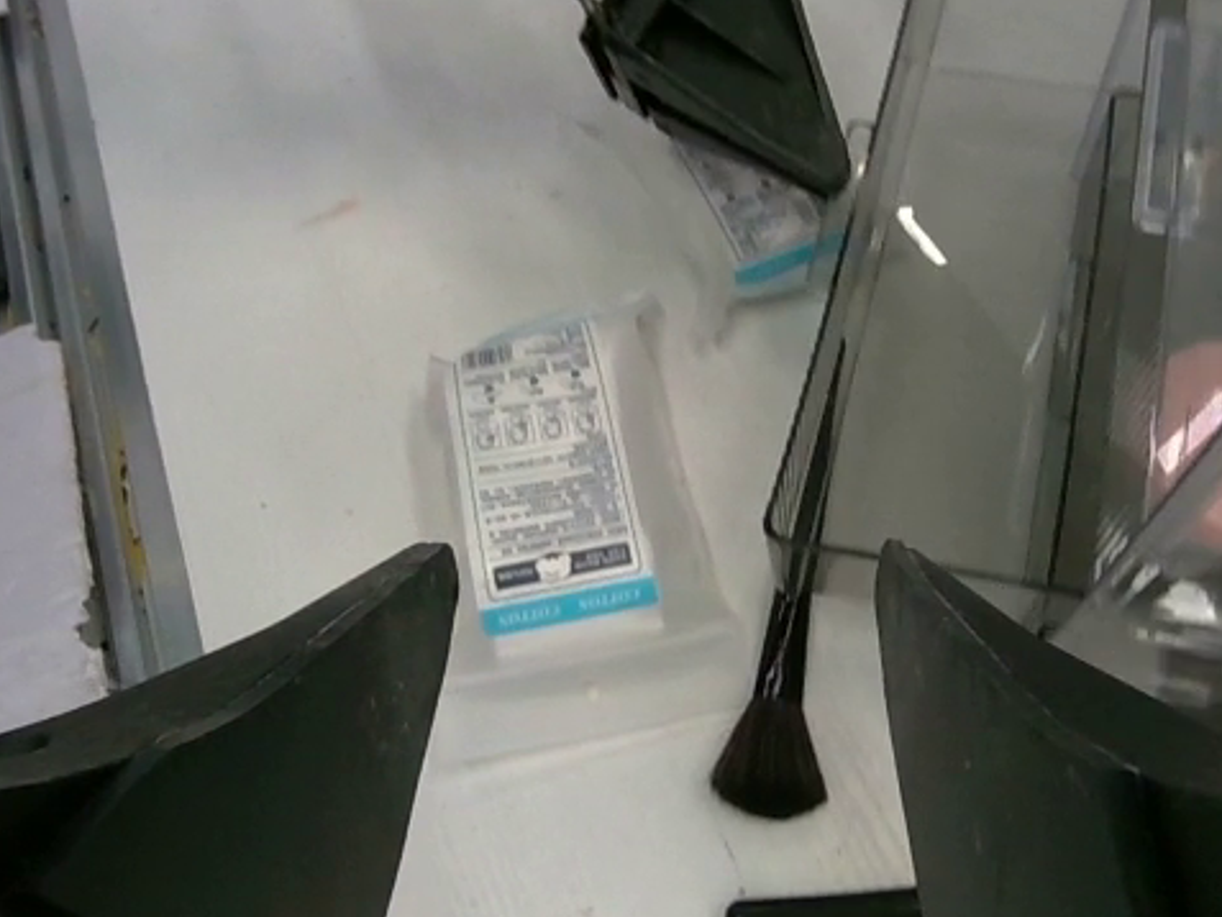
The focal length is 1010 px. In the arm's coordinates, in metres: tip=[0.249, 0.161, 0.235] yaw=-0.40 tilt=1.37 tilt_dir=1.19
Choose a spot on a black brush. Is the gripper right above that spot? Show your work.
Black brush: at (769, 777)
Going straight down, the gripper lands at: (728, 806)
Error right in the image ≈ 0.014 m
Error up in the image ≈ 0.009 m
Image right, in the arm's axes = (cos(yaw), sin(yaw)) = (cos(-0.40), sin(-0.40)) = (0.921, -0.389)
Image up, in the arm's axes = (-sin(yaw), cos(yaw)) = (0.389, 0.921)
Move = error right × image right + error up × image up = 0.014 × (0.921, -0.389) + 0.009 × (0.389, 0.921) = (0.016, 0.003) m
Goal = tip + move = (0.249, 0.161) + (0.016, 0.003) = (0.265, 0.164) m
Distance to move = √(0.016² + 0.003²) = 0.016 m
Lined up (within 0.02 m)? 0.016 < 0.02, so yes
